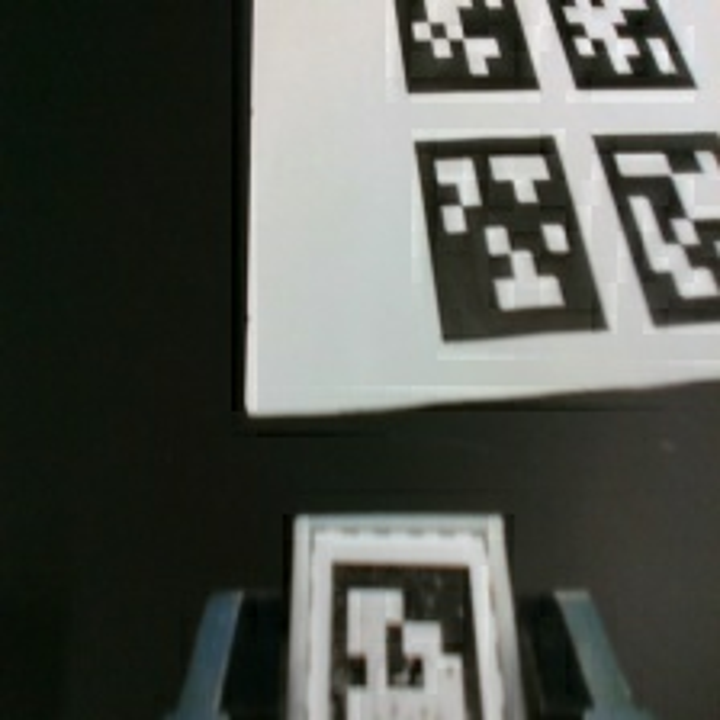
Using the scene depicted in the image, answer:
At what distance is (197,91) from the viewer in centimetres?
16.6

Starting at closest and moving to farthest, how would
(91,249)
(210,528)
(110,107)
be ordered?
1. (210,528)
2. (91,249)
3. (110,107)

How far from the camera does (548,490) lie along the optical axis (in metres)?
0.123

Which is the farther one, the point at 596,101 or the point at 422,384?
the point at 596,101

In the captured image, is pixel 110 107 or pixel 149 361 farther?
pixel 110 107

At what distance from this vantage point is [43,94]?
0.527 ft

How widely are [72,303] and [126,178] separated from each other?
0.029m

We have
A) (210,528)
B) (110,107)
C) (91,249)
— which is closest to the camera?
(210,528)

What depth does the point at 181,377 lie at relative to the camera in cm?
12.7

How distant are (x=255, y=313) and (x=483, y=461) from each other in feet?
0.207

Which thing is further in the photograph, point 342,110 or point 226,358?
point 342,110

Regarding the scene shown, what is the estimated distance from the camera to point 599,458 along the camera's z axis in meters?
0.127

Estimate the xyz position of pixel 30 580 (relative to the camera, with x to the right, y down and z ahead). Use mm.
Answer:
(-70, 27, 107)

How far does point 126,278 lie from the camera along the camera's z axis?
0.137 meters

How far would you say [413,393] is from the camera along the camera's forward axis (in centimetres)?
13.0

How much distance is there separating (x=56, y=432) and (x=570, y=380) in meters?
0.128

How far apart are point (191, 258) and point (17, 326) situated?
4.3cm

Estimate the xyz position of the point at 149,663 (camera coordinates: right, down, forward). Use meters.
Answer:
(-0.043, 0.035, 0.103)

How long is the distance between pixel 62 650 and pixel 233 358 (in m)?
0.051

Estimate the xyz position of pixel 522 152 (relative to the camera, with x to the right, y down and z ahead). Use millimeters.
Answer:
(52, -37, 167)

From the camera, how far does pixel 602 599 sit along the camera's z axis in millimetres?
114

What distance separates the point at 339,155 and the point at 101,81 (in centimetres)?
7.8

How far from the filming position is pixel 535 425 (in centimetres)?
12.9
